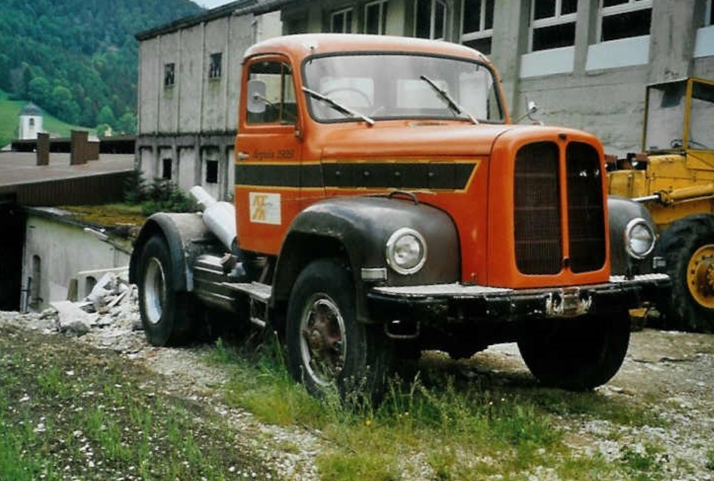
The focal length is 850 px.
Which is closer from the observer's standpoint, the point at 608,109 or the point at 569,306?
the point at 569,306

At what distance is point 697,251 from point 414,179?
178 inches

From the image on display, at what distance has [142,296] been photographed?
8.44 m

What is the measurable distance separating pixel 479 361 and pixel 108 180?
2349 centimetres

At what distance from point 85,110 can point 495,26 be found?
7755 millimetres

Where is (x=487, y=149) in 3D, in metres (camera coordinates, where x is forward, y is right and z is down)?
(5.01, 0.77, -0.54)

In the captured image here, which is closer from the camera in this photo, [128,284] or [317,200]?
[317,200]

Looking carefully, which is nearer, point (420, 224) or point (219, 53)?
point (420, 224)

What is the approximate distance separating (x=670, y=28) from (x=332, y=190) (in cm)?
850

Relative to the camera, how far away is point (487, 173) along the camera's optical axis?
4986 millimetres

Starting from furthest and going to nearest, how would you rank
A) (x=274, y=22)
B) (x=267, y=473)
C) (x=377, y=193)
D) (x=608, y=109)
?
(x=274, y=22)
(x=608, y=109)
(x=377, y=193)
(x=267, y=473)

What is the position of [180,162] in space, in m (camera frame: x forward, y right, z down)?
(27.58, -5.67, -2.52)

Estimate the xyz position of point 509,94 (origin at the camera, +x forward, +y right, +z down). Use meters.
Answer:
(15.47, 2.79, -2.66)

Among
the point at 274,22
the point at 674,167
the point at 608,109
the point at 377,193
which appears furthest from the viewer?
the point at 274,22

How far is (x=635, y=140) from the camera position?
510 inches

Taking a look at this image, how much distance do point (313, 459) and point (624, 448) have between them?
1712 millimetres

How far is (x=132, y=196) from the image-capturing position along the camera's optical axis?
96.1 ft

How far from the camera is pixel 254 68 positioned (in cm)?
696

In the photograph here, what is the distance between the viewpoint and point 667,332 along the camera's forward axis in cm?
878

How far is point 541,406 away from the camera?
569cm

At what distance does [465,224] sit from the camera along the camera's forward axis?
5.08 meters

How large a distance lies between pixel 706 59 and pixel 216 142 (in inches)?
633

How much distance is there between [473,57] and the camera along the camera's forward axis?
6805mm
